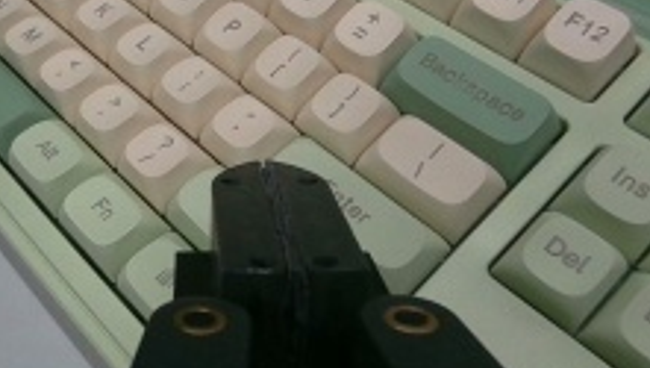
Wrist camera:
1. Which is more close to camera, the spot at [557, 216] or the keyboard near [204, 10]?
spot at [557, 216]
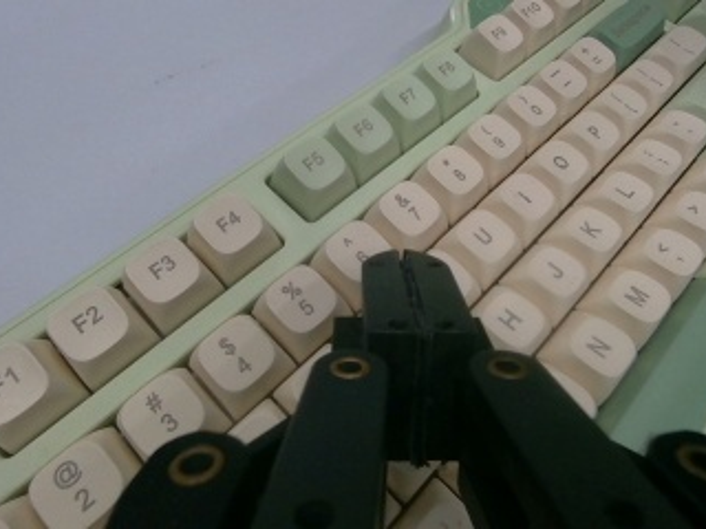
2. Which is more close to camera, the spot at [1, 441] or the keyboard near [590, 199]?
spot at [1, 441]
